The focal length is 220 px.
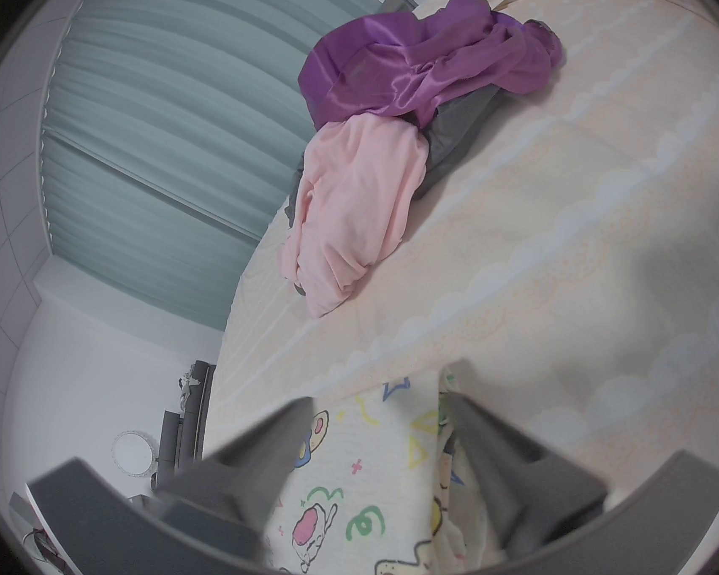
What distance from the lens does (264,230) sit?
1597 mm

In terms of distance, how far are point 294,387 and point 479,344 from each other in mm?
216

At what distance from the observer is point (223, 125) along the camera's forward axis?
1.011 m

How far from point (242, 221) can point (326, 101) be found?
5.419 feet

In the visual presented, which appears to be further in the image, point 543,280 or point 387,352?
point 387,352

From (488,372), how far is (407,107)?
0.588ft

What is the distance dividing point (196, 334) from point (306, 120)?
98.99 inches

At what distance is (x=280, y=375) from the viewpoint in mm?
287

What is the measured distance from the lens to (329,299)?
21.6cm

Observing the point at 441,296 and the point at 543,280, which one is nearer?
the point at 543,280

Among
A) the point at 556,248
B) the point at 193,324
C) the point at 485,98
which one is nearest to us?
the point at 556,248

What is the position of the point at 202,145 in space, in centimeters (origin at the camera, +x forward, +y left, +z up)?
(106.4, 101.2, 89.3)

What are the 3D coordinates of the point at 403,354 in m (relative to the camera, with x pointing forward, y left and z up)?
(0.139, -0.029, -0.044)

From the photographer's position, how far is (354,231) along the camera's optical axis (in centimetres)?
17.2

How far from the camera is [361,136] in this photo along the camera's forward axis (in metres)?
0.153

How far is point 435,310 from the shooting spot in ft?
0.432

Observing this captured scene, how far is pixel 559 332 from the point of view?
7.2cm

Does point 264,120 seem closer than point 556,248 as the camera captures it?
No

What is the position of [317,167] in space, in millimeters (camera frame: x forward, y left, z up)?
(171, 37, 101)

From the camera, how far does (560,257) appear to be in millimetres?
80

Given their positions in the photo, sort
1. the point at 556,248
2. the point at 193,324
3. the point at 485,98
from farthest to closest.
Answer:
the point at 193,324 > the point at 485,98 > the point at 556,248

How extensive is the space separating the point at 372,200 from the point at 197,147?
161.5 centimetres

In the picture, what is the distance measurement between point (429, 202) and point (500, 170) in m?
0.064
